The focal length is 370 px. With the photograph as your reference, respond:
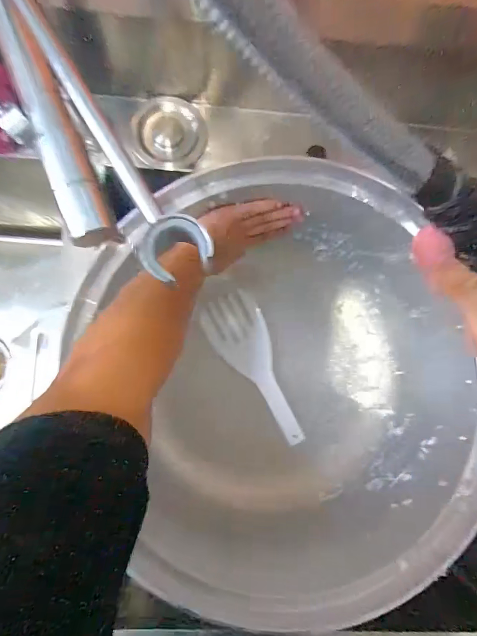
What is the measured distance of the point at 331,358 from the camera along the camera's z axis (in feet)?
1.995

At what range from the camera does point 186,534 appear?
508 mm

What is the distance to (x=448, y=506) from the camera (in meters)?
0.397

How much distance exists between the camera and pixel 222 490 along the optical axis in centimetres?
54.3

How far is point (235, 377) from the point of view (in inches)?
22.97

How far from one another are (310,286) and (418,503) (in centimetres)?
33.1

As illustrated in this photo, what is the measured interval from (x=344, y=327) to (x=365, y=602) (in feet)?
1.201

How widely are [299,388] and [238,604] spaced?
0.302m

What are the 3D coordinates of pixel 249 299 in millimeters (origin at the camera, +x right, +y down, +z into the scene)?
(17, -29, 584)

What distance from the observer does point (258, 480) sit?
0.557 metres

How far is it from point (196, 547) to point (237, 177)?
488 millimetres

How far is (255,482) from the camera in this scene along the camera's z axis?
1.822ft

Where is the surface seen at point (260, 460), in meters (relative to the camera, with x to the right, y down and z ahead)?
(0.034, 0.219, 0.567)

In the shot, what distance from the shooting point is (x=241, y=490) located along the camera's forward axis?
549 mm

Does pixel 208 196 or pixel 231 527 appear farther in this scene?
pixel 231 527

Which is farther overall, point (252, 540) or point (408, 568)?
point (252, 540)

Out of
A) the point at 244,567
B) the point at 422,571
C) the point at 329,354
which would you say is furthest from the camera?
the point at 329,354

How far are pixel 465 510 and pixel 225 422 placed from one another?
0.318 meters

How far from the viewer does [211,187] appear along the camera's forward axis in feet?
1.371

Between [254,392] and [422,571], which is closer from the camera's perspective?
[422,571]

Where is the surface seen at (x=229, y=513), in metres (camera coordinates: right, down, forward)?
(-0.013, 0.283, 0.535)

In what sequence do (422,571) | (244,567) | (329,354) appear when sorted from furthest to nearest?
(329,354) > (244,567) > (422,571)

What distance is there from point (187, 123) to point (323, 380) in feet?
1.379
